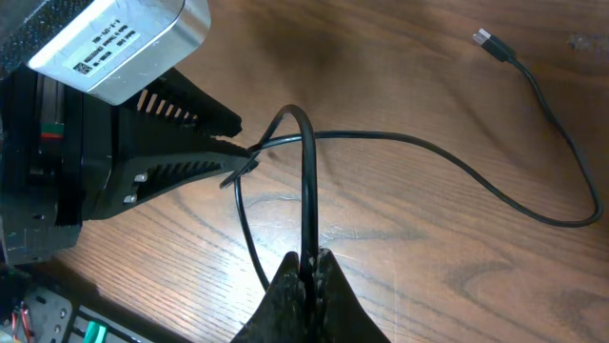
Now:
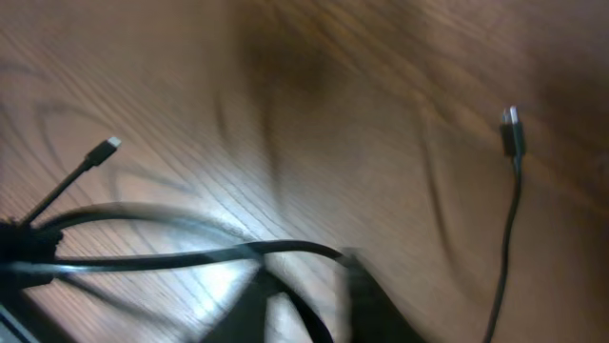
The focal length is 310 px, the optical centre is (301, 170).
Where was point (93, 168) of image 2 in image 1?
hidden
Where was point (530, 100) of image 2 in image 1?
[497, 14]
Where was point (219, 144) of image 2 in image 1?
[255, 129]
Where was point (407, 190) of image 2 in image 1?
[421, 115]
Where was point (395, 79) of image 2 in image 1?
[383, 32]
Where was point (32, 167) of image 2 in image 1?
hidden
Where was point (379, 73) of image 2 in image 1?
[368, 32]
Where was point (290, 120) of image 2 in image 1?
[308, 91]
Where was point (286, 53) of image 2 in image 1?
[289, 41]
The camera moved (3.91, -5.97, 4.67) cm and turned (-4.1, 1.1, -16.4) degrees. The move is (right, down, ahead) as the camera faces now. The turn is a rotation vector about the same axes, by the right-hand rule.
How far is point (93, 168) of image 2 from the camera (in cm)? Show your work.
In image 1: hidden, so can't triangulate
Depth ≈ 32.2 cm
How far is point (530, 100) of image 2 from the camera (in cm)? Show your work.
In image 1: (497, 14)
Lens distortion: small
Corrected for the turn = (497, 14) rotated by (4.1, -1.1, 16.4) degrees = (535, 51)
Disparity in y = 51 − 100 = -49 px
Pixels from centre = 51 − 170 = -119 px
Depth = (focal length × move down − pixels from centre × move ahead) / disparity = (310 × (-5.97) − (-119) × 4.67) / (-49) = (-1850.7 − (-555.73)) / (-49) = -1294.97 / (-49) = 26.4 cm
